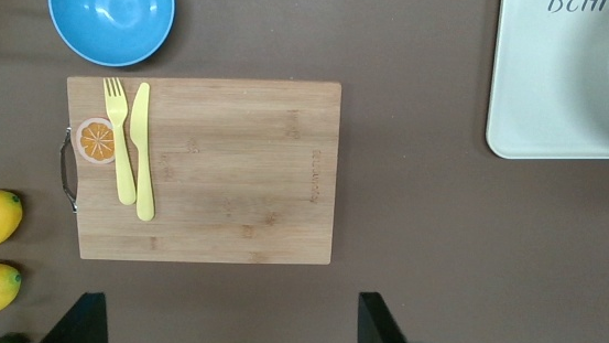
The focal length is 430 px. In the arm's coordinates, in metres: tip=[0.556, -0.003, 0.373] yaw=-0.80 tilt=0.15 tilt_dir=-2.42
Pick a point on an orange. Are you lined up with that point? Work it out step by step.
Orange: pixel (94, 138)
Spot straight below the gripper: (253, 119)
Gap right in the image ≈ -0.195 m
Gap up in the image ≈ -0.018 m
Image right, in the arm's axes = (cos(yaw), sin(yaw)) = (cos(-0.80), sin(-0.80)) = (0.697, -0.717)
Image up, in the arm's axes = (-sin(yaw), cos(yaw)) = (0.717, 0.697)
Move = gap right × image right + gap up × image up = -0.195 × (0.697, -0.717) + (-0.018) × (0.717, 0.697) = (-0.149, 0.127) m
New position = tip + move = (0.556, -0.003) + (-0.149, 0.127) = (0.407, 0.124) m
Length of the move = √((-0.149)² + 0.127²) = 0.196 m
Lined up (within 0.02 m)? 0.196 ≥ 0.02, so no
